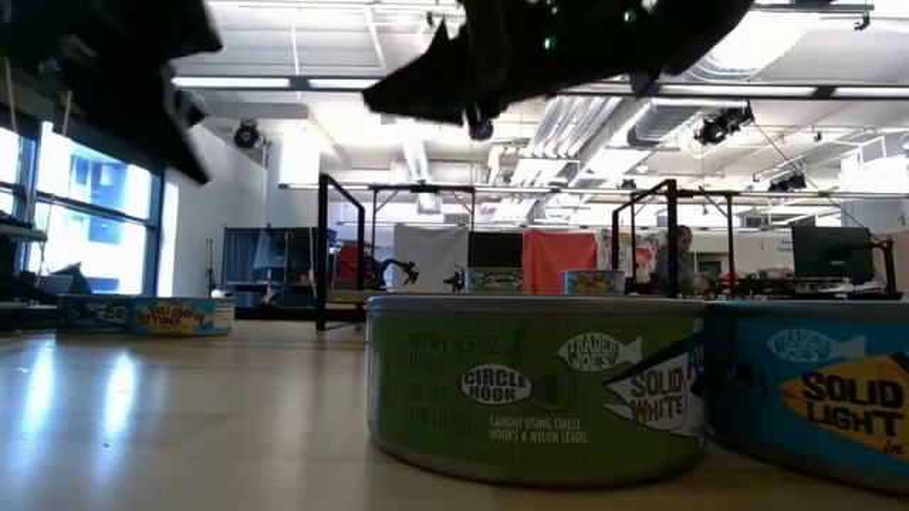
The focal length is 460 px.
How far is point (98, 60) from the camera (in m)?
0.30
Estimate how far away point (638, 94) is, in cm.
35.6
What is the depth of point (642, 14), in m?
0.32
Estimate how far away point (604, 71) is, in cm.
34.0
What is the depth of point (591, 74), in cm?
34.0
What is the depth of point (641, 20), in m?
0.32
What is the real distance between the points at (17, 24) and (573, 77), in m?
0.33
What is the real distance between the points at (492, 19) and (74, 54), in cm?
24.8
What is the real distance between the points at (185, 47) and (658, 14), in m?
0.36
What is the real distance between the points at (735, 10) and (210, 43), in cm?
39.3
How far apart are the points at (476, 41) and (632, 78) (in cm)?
15.9
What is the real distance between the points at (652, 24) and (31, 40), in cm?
39.4
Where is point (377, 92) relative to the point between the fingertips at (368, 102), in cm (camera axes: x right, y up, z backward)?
0.9, 0.2, 1.6
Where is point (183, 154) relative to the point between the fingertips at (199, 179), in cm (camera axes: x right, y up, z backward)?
-0.6, 1.7, 1.0
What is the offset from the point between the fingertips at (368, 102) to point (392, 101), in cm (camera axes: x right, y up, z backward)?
2.1, -0.5, 1.8
